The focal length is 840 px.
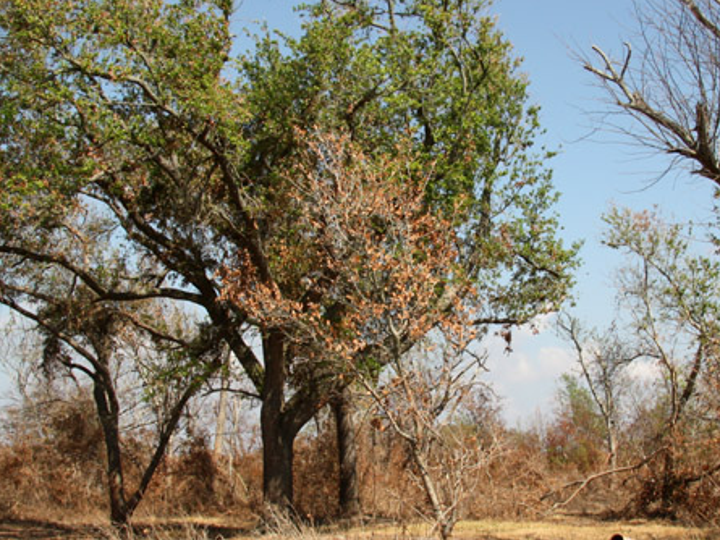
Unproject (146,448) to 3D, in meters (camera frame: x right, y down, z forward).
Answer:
(-6.52, 5.47, 26.42)

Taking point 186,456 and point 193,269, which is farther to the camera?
point 186,456

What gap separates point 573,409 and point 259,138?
1073 inches

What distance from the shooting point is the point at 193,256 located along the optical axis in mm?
17835

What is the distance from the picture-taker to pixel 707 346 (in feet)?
43.8

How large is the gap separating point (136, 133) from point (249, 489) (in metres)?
13.1

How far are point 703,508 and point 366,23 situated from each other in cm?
1283

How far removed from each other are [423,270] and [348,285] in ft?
3.38

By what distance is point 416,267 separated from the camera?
26.5 ft

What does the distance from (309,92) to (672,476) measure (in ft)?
41.1

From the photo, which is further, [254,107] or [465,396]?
[254,107]

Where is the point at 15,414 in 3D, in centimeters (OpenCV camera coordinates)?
(-1163, 489, 2944)

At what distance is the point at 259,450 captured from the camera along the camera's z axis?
29.3m

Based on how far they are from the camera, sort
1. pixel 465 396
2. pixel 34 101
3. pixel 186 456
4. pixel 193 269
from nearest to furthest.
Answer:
pixel 465 396 → pixel 34 101 → pixel 193 269 → pixel 186 456

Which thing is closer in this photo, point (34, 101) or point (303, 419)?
point (34, 101)

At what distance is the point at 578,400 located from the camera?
134 ft

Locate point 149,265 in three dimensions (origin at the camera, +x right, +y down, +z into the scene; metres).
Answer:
(-4.80, -0.10, 19.69)

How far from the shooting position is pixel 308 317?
8617 mm

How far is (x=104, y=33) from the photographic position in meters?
15.1

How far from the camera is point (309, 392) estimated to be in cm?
1840

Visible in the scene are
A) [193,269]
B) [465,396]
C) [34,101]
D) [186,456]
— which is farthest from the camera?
[186,456]

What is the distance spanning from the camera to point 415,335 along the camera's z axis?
7757 millimetres

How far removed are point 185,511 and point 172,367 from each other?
9129 mm
